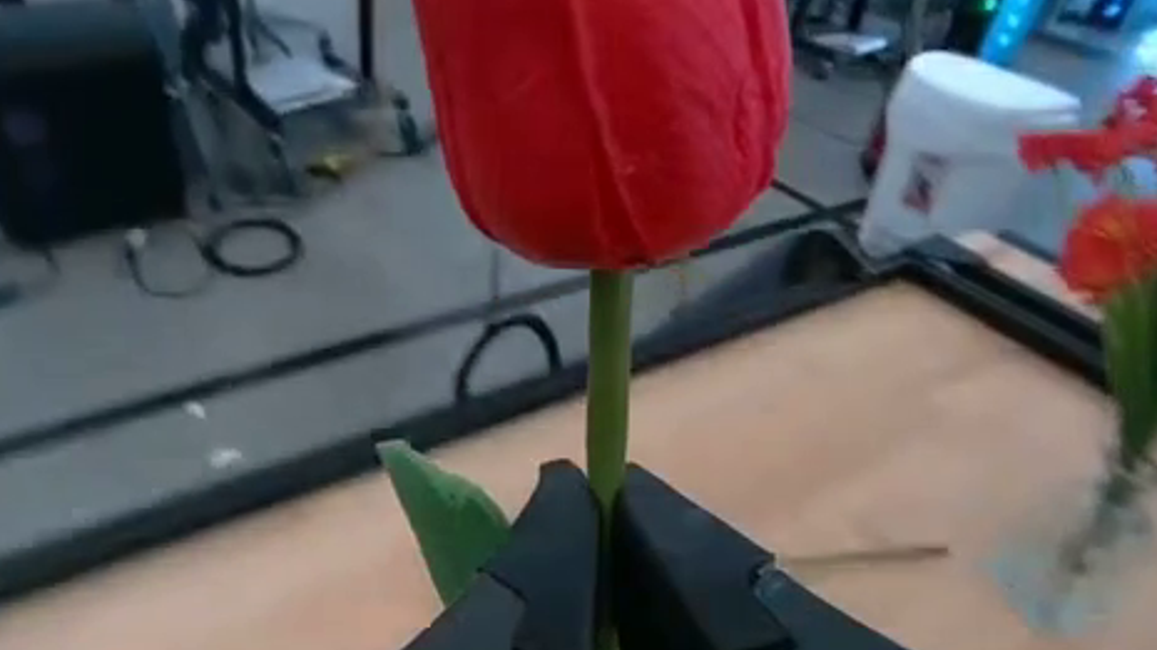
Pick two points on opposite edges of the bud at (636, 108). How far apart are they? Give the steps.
Real size: about 4.1 cm
Edges: (434, 108), (787, 108)
Size in pixels = 787 - 434 = 353 px
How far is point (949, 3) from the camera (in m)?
4.613
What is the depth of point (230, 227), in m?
2.467
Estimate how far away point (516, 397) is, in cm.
58.3
